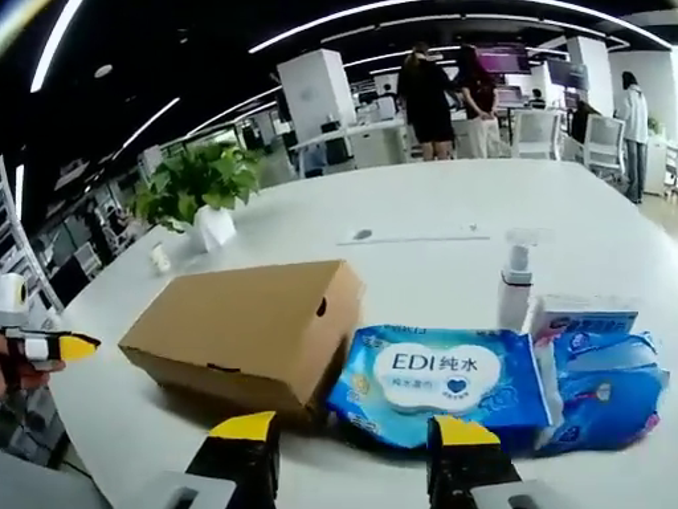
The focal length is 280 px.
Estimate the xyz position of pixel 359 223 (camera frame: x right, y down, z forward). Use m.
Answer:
(0.044, -0.068, 0.607)

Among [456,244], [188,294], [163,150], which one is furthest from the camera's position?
[163,150]

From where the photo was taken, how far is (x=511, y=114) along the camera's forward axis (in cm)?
252.1

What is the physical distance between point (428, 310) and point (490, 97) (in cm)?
272.0

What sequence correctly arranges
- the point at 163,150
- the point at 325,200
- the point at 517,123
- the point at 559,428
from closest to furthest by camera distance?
the point at 559,428
the point at 325,200
the point at 517,123
the point at 163,150

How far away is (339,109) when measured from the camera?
195.48 inches

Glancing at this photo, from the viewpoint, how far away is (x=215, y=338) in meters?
0.222

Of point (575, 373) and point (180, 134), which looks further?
point (180, 134)

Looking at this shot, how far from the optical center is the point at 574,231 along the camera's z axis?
1.225ft

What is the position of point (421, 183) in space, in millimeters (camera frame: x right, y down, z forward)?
(229, -203, 748)

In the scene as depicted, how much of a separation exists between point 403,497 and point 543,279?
1.039 feet

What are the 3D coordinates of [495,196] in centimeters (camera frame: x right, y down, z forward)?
(35.7, -14.2, 56.5)

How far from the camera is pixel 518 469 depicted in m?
0.133

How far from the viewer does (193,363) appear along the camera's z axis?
8.00 inches

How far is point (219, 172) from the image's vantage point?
2.140ft

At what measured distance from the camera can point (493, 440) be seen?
2.68 inches

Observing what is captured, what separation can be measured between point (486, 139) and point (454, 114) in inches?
17.62

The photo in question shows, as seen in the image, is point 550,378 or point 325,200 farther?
point 325,200

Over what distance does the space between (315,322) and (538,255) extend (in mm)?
352

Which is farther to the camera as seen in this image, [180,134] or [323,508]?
[180,134]

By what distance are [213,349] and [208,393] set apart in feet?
0.255

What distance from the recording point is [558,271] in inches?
12.07

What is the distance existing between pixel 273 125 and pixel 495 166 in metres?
5.824
